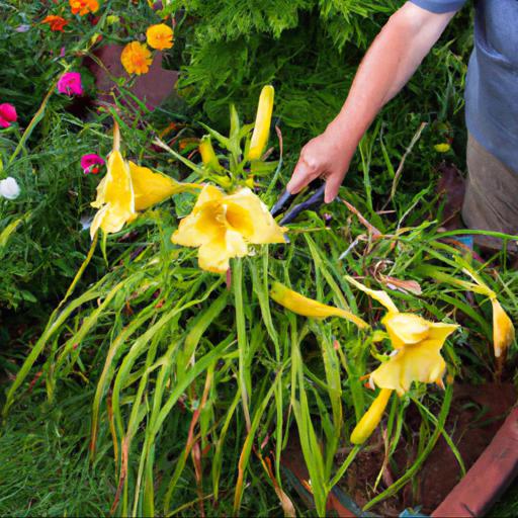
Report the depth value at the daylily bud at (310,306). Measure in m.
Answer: ~0.956m
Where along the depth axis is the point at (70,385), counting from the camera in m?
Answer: ~1.200m
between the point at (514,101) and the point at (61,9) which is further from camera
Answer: The point at (61,9)
